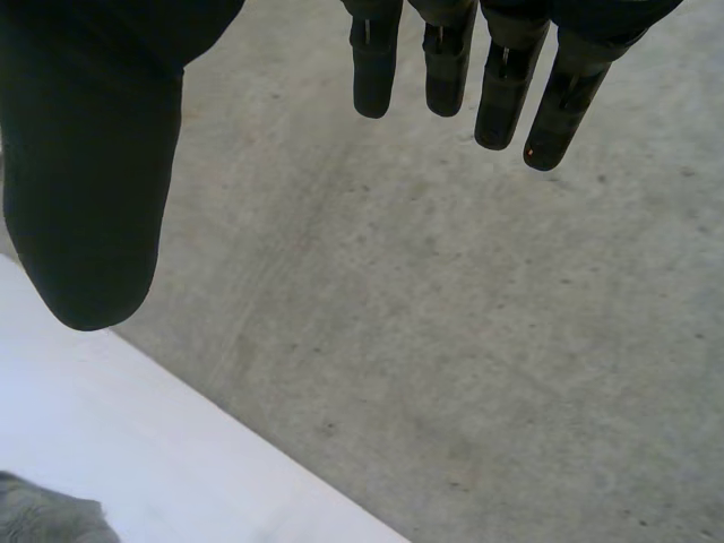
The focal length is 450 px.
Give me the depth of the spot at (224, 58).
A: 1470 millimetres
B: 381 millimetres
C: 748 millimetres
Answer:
C: 748 millimetres
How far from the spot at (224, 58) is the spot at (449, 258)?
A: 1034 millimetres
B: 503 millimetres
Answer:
B: 503 millimetres
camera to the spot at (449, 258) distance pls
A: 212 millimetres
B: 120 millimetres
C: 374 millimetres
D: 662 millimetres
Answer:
D: 662 millimetres
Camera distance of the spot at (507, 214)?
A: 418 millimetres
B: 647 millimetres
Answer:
B: 647 millimetres
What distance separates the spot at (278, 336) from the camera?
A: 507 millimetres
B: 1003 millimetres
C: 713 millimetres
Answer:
C: 713 millimetres
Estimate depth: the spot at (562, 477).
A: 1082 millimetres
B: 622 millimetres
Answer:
B: 622 millimetres
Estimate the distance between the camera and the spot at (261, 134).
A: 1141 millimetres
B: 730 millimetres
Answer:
B: 730 millimetres
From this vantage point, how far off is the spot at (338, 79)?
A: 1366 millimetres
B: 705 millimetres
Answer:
B: 705 millimetres
